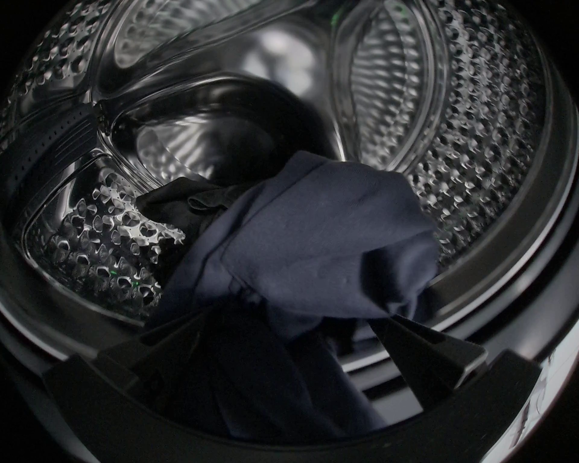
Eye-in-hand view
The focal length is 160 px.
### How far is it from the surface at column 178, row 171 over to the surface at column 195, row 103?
10.0 cm

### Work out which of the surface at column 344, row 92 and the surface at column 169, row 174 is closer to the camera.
the surface at column 344, row 92

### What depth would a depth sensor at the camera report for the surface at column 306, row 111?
14.1 cm

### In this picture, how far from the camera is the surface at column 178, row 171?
18.8 cm

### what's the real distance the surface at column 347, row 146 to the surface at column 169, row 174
25.3 cm

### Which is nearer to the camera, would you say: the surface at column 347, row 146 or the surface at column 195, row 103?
the surface at column 195, row 103

